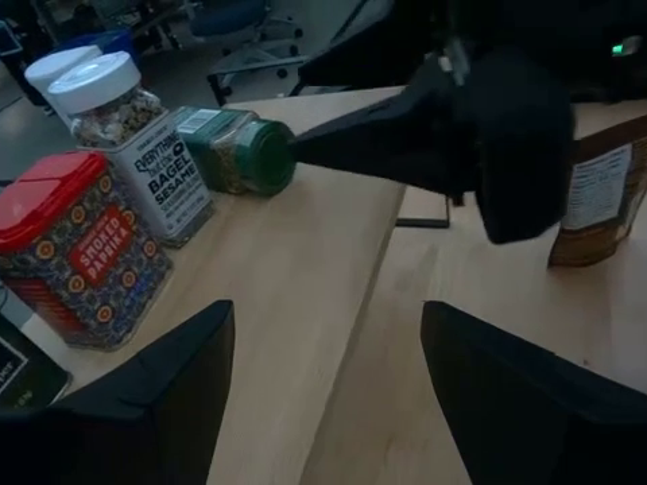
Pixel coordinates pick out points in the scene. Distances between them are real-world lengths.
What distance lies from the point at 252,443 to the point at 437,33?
217 mm

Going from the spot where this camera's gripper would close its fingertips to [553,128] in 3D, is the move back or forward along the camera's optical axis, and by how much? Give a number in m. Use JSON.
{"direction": "forward", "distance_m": 0.023}

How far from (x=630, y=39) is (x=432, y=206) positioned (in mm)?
286

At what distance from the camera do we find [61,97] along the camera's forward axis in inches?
7.95

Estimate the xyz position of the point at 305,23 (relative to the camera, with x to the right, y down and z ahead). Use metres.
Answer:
(-0.157, -1.809, 3.604)

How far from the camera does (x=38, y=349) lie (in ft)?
0.621

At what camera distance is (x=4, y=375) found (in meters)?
0.175

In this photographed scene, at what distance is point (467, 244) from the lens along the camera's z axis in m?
0.410

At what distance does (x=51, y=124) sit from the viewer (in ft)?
10.939

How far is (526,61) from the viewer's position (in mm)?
149

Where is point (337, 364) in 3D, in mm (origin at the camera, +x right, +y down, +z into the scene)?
(6, 51, 182)

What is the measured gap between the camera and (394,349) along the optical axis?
0.346m

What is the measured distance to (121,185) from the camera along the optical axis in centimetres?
21.5

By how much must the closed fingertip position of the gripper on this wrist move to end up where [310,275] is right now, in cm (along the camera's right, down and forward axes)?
(-0.8, -0.3, 11.2)

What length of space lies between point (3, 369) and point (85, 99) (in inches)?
5.13

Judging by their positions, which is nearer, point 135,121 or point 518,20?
point 518,20

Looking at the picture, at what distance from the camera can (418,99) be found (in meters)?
0.169

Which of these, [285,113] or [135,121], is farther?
[285,113]

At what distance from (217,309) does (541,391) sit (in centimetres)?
6.4

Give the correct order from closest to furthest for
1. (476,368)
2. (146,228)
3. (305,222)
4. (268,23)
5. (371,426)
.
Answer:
(476,368), (146,228), (305,222), (371,426), (268,23)

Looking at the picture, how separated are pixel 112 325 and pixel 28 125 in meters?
4.140

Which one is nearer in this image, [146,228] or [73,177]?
[73,177]

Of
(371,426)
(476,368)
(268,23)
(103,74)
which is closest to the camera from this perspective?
(476,368)

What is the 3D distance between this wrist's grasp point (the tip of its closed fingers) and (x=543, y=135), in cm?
8.5

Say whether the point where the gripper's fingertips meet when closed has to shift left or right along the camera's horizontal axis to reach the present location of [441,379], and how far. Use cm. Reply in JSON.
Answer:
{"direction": "right", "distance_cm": 2.4}

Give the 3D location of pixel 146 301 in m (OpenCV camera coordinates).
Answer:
(-0.096, 0.032, 0.227)

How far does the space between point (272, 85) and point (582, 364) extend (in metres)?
2.800
